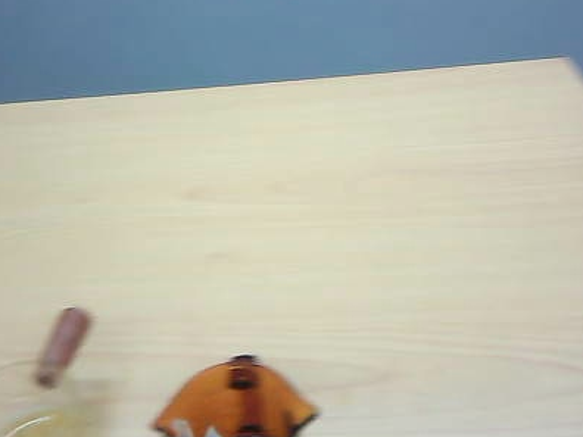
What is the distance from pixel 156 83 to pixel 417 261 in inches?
58.82

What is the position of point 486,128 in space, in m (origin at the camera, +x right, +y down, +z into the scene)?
(0.165, -0.076, 0.575)

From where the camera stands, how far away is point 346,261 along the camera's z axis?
0.456 meters

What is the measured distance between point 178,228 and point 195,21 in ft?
4.350

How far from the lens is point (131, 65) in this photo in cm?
178.0

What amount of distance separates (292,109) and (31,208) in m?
0.252

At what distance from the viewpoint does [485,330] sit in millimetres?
398

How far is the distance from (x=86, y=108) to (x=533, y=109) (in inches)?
16.99

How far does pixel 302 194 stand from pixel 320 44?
1324 mm

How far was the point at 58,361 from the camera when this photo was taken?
350 mm

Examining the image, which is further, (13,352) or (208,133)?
(208,133)

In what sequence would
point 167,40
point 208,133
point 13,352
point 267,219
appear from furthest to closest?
point 167,40 → point 208,133 → point 267,219 → point 13,352

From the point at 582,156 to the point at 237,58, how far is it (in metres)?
1.359

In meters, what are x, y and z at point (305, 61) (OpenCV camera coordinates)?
(0.038, -0.425, 1.793)

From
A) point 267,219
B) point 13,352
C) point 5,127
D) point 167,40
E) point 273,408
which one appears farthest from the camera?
point 167,40

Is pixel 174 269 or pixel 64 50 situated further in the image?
pixel 64 50

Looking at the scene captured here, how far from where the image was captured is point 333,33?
1.749 metres

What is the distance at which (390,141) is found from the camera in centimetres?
57.2

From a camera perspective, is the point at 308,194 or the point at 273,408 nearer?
the point at 273,408

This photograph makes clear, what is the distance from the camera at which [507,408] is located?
35.5cm

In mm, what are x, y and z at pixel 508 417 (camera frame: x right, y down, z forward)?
(110, 101, 351)

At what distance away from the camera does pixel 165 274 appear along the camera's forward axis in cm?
46.1

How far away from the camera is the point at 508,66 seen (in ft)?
2.170
